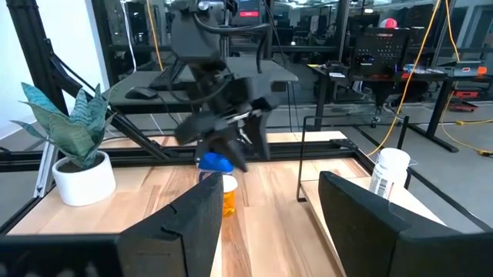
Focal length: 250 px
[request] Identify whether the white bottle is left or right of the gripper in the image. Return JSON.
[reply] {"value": "right"}
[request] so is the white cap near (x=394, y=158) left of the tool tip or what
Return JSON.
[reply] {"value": false}
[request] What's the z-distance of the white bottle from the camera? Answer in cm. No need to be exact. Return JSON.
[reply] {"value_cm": 40}
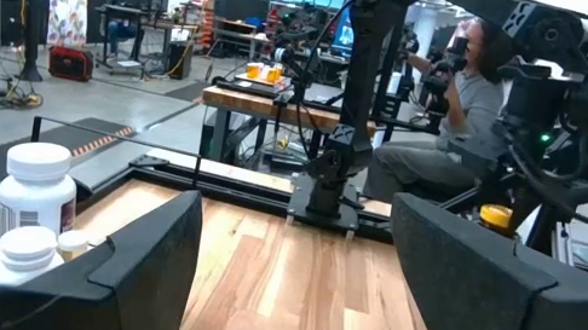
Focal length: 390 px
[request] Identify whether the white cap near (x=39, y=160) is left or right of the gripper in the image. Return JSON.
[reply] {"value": "left"}
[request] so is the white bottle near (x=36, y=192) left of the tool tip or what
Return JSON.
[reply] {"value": true}
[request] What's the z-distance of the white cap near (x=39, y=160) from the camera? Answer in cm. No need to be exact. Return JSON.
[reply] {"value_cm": 35}
